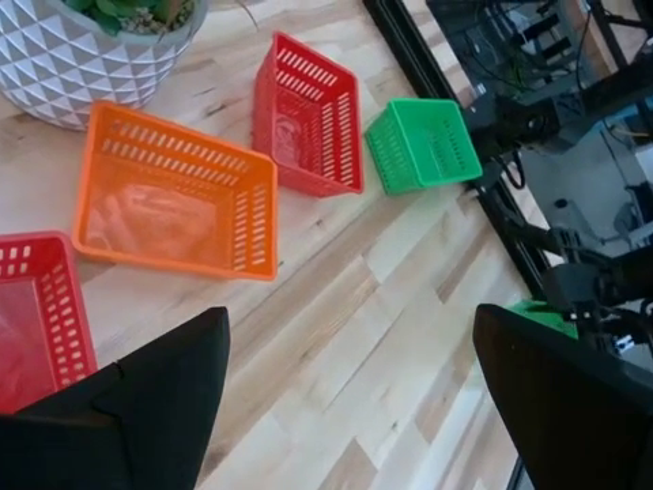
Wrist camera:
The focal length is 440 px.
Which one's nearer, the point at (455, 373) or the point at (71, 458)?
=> The point at (71, 458) is the nearer one.
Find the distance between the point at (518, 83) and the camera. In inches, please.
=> I'd estimate 105.8 inches.
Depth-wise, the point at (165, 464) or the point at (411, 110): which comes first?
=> The point at (165, 464) sits closer.
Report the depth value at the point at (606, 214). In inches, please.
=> Around 130.0 inches.
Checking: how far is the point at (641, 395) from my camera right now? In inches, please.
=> Depth: 2.5 inches.
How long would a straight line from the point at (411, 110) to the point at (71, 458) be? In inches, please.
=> I get 23.6 inches.
